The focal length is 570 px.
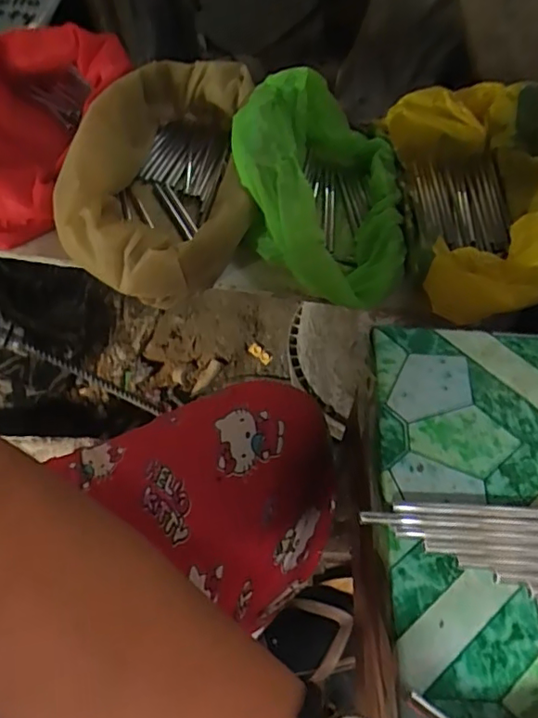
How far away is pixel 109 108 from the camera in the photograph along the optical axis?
562mm

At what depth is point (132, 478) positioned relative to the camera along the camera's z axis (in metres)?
0.390

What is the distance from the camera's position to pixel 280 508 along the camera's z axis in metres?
0.412

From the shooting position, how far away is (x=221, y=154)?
0.626 m

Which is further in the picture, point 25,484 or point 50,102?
point 50,102

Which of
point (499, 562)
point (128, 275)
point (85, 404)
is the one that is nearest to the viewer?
point (499, 562)

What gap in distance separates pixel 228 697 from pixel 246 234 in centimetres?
41.1

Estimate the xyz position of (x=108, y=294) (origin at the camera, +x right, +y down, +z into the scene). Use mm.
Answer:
(-308, -123, 1086)

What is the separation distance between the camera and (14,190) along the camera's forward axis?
0.524 metres

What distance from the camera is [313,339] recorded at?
741 mm

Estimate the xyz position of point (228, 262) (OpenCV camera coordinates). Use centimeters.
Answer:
(-3.9, -9.2, 54.4)

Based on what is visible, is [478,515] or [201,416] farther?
[201,416]

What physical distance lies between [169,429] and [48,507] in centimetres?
18.7

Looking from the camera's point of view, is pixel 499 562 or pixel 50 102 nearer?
pixel 499 562

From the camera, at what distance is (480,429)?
0.319 m

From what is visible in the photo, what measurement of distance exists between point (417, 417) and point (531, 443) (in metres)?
0.063

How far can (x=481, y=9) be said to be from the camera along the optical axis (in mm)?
771

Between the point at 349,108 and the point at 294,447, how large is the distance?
1034 mm

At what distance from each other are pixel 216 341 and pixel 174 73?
1.422 feet

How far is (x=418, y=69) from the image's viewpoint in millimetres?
1145

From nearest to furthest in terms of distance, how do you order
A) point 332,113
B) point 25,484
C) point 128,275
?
point 25,484 < point 128,275 < point 332,113

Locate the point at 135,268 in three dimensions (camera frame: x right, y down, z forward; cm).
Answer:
(-11.4, -7.7, 48.7)

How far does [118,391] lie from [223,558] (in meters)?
0.622
